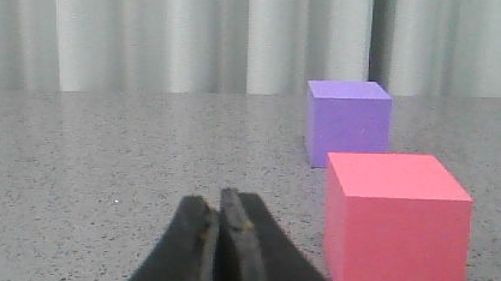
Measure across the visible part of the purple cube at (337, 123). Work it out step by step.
Physical size: about 6.4 cm
Opposite edges: (308, 123), (390, 125)
Size in pixels = sqrt((390 - 308)^2 + (125 - 123)^2) = 82 px
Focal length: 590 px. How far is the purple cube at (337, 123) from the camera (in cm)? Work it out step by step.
Distance = focal length * physical size / size in pixels = 590 * 6.4 / 82 = 46.0 cm
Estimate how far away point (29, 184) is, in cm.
44.1
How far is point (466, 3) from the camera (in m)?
0.715
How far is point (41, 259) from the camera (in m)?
0.337
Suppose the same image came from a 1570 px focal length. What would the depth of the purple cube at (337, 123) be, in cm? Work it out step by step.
Distance = focal length * physical size / size in pixels = 1570 * 6.4 / 82 = 122.5 cm
